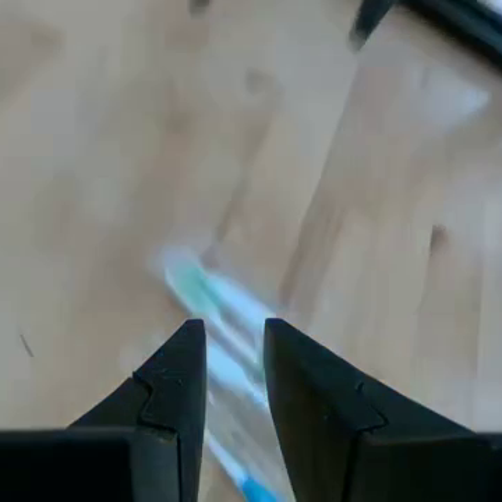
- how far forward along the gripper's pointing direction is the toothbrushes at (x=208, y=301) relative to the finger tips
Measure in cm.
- 12.4 cm
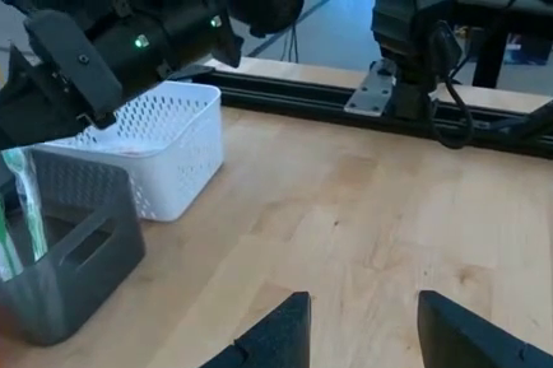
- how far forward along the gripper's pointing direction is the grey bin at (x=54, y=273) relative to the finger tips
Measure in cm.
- 16.0 cm
